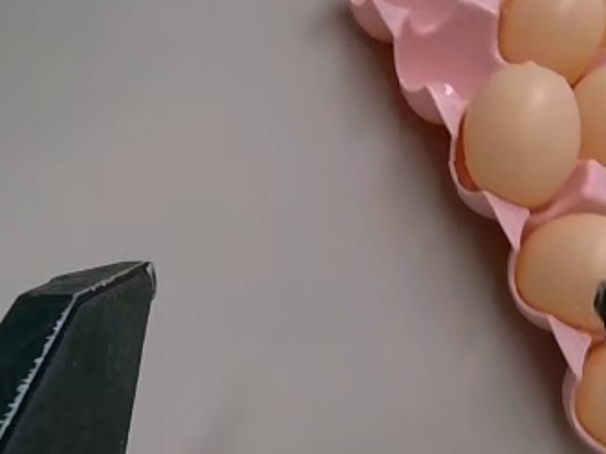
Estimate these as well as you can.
Please determine how far apart point x=46, y=323 and the carton seen at x=423, y=13 are.
A) 25.7 cm B) 11.9 cm
Answer:
A
Can you tell how far point x=10, y=48 is from the camera?
A) 43.0 cm B) 26.4 cm
Answer:
B
How far away does the carton seen at x=423, y=13 sit from the point where this was shot?
A) 16.9 cm B) 9.6 cm C) 29.7 cm
Answer:
C
How much is the distance from point x=26, y=313 to point x=10, y=48?
A) 7.2 cm B) 38.1 cm C) 12.6 cm D) 21.9 cm
Answer:
D
